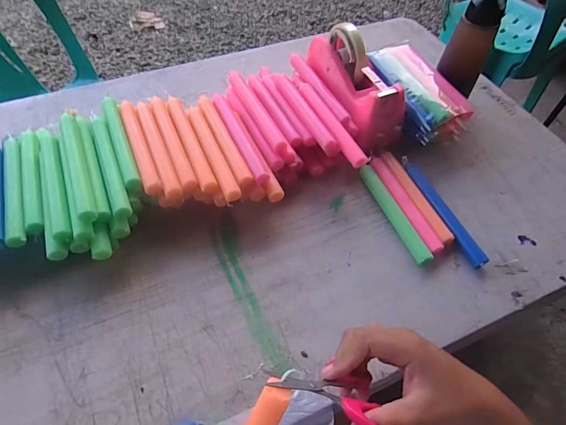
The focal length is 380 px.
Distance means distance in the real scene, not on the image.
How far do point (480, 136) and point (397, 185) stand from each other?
0.182 meters

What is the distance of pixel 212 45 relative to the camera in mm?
1901

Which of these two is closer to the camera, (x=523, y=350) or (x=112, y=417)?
(x=112, y=417)

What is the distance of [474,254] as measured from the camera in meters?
0.445

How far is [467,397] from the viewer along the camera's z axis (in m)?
0.285

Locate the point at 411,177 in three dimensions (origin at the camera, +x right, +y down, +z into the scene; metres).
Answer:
(0.172, -0.048, 0.509)

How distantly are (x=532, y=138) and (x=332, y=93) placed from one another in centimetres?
31.5

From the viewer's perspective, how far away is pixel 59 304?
0.408 m

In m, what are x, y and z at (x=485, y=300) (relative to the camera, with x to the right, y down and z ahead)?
(0.229, 0.099, 0.427)

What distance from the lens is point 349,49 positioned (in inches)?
20.61

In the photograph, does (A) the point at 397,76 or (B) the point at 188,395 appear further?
(A) the point at 397,76

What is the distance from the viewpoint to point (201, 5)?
2.065 meters

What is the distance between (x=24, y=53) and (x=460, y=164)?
2.035 m

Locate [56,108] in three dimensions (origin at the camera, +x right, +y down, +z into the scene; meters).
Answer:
(-0.357, -0.164, 0.597)

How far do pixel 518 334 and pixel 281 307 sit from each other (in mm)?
1042

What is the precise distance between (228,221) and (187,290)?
101 millimetres

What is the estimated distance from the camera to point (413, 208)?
1.560 feet

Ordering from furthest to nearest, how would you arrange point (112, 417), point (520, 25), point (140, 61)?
1. point (140, 61)
2. point (520, 25)
3. point (112, 417)

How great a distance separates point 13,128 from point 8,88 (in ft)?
2.180

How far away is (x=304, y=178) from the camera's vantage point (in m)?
0.527

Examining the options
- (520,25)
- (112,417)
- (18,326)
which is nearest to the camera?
(112,417)

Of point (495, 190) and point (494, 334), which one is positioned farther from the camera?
point (494, 334)

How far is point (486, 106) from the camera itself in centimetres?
61.0
